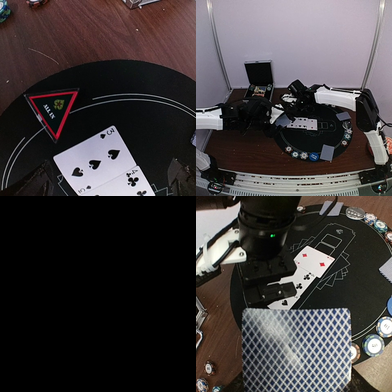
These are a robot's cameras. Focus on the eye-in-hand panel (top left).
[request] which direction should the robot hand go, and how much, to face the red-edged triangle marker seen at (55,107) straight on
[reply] left: 0.066m; up: 0.015m
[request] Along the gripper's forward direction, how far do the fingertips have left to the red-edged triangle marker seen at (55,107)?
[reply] 0.072m
